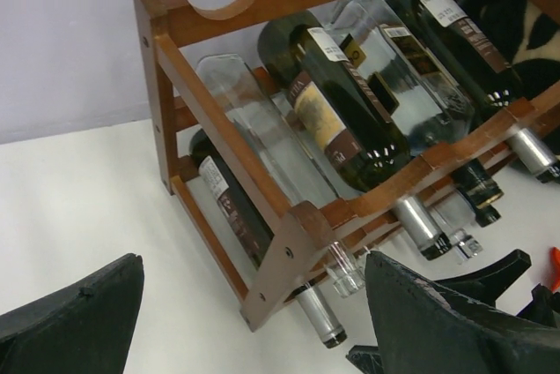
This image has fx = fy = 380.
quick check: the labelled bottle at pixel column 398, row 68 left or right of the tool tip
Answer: right
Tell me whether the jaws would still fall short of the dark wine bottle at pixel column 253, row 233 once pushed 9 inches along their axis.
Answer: No.
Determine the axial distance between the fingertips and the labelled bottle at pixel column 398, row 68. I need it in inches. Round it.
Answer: 11
